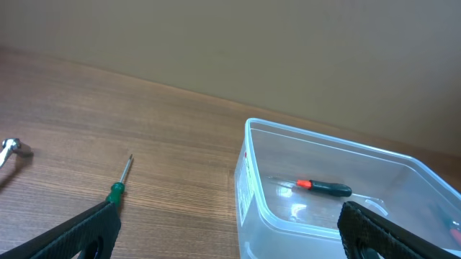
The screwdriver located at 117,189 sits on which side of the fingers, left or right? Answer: Left
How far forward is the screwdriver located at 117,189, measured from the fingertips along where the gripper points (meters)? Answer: 0.145 meters
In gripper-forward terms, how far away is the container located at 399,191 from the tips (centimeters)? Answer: 24.3 centimeters
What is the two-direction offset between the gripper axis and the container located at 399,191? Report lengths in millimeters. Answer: 291 millimeters to the right, 198 millimeters down
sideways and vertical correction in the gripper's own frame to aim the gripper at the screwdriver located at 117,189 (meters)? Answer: 0.133 meters to the left, 0.112 meters down
